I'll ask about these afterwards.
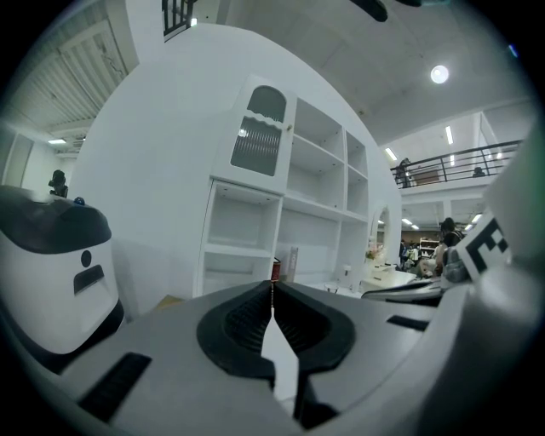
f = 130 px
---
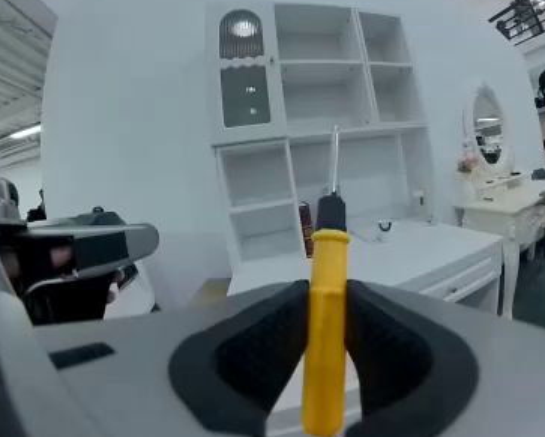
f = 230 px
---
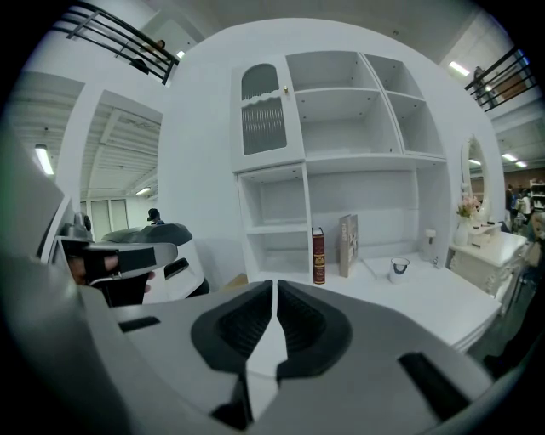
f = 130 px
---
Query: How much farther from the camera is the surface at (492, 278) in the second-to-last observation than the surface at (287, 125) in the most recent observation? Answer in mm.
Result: 189
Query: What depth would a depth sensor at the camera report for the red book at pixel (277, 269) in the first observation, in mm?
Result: 543
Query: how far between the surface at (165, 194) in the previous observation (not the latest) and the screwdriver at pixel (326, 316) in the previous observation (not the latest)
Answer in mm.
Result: 1196
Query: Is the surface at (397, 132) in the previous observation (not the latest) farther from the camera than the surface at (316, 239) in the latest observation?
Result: yes
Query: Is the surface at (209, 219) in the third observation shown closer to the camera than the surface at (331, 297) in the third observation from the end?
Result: no
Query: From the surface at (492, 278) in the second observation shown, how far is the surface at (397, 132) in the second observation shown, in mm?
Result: 847
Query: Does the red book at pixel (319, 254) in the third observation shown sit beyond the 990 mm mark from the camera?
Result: no
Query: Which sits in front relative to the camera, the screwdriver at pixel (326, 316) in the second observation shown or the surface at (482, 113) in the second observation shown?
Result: screwdriver at pixel (326, 316) in the second observation shown
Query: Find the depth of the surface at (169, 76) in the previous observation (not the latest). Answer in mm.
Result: 1039
